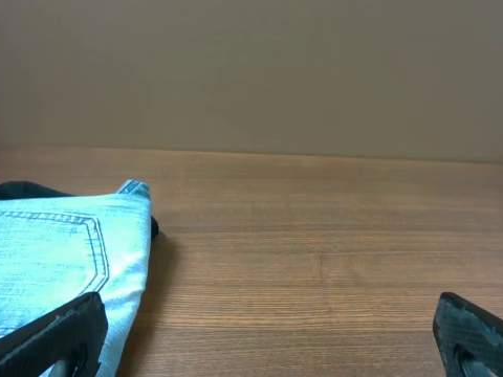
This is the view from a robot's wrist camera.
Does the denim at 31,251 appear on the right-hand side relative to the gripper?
Nope
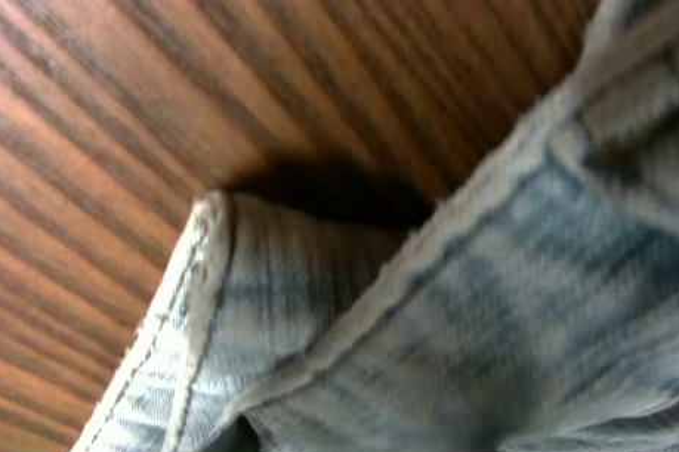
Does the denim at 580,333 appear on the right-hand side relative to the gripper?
Yep
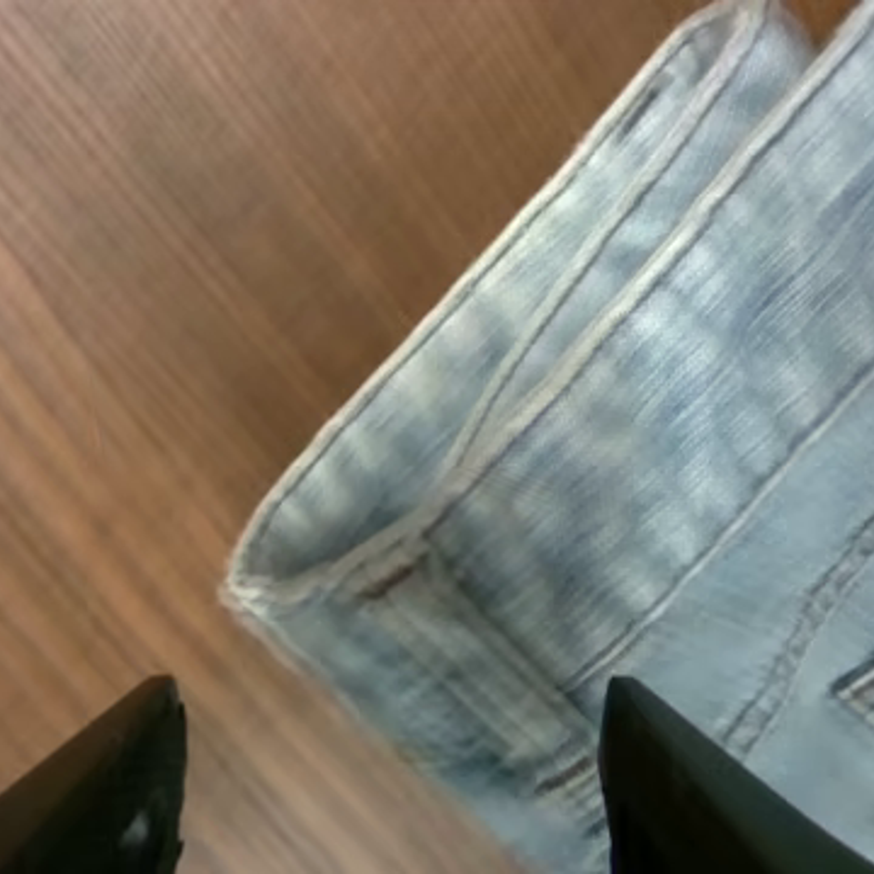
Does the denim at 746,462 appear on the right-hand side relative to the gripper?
Yep
